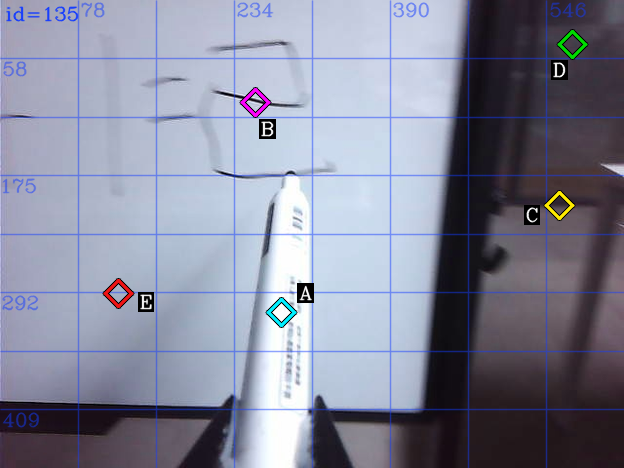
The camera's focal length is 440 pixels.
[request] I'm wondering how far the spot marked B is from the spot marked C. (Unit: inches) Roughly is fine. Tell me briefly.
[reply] Straight line: 122 inches.
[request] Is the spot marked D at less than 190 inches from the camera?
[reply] yes
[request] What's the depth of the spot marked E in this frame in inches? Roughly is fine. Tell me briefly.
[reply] Depth: 17 inches.
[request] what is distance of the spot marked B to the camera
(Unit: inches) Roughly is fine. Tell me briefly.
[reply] I'd say 14 inches.
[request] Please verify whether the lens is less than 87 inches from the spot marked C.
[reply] no
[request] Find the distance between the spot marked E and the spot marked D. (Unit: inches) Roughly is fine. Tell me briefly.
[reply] Approximately 117 inches.
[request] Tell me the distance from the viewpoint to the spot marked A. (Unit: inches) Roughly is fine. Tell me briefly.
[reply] Its depth is about 4 inches.
